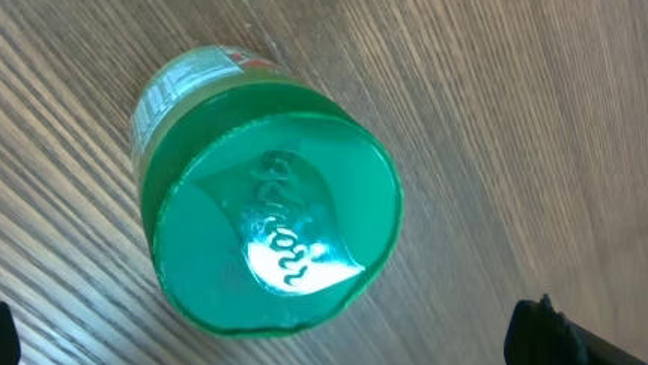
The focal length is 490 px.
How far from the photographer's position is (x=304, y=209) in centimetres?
12.1

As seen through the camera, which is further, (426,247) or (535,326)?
(426,247)

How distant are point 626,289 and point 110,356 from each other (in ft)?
1.102

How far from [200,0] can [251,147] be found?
0.280 ft

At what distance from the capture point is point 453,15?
213 mm

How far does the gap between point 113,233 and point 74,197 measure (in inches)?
0.89

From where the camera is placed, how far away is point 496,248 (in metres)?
0.291

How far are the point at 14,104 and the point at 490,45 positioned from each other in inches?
7.84

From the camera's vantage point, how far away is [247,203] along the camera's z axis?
114mm

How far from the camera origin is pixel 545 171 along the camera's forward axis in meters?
0.279

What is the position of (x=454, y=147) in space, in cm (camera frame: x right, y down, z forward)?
(6.2, -1.7, 24.6)

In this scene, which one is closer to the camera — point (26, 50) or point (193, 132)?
point (193, 132)

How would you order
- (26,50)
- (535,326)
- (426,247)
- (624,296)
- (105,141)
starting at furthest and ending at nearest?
(624,296) > (426,247) > (105,141) > (26,50) > (535,326)

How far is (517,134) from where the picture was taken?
258mm

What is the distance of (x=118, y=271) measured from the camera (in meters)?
0.201

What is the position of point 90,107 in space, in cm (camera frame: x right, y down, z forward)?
(-8.5, -2.7, 16.8)

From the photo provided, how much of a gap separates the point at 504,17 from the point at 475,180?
0.082 m

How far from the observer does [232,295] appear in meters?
0.122

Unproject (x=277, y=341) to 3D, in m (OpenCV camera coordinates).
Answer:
(-0.025, 0.082, 0.255)

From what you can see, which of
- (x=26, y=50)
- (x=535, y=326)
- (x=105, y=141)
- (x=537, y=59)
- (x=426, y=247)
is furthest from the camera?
(x=426, y=247)

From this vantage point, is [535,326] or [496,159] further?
[496,159]

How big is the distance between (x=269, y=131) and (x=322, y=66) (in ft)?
0.314

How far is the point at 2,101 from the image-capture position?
15.4 centimetres
